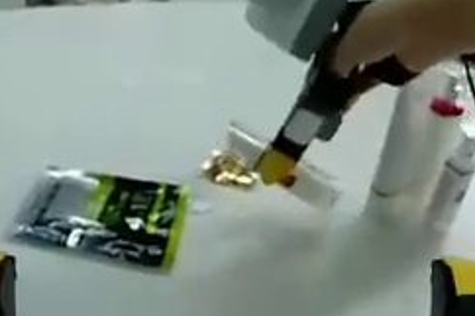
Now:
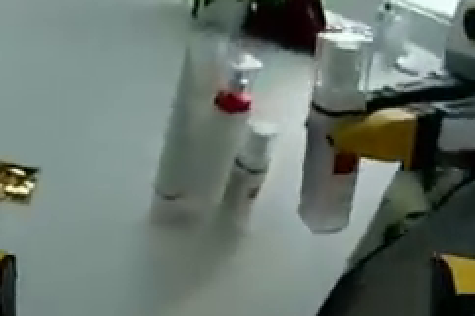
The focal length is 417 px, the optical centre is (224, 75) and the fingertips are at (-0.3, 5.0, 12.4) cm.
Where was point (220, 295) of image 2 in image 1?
[414, 287]
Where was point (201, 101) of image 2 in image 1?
[418, 105]
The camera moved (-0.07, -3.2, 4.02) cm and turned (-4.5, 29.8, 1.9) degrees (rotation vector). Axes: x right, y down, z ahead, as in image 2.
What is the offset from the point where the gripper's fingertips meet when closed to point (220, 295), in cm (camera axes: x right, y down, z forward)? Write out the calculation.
In image 1: (414, 287)
Lens distortion: too large to triangulate
Depth ≈ 32.8 cm
Right of the camera ≈ -0.3 cm
Down from the camera ≈ 19.2 cm
From the fingertips = (right, down, depth) - fingertips = (-0.3, 19.2, 32.8) - (-0.3, 5.0, 12.4) = (0.0, 14.2, 20.4) cm
If I closed now, would that point be between the fingertips? no
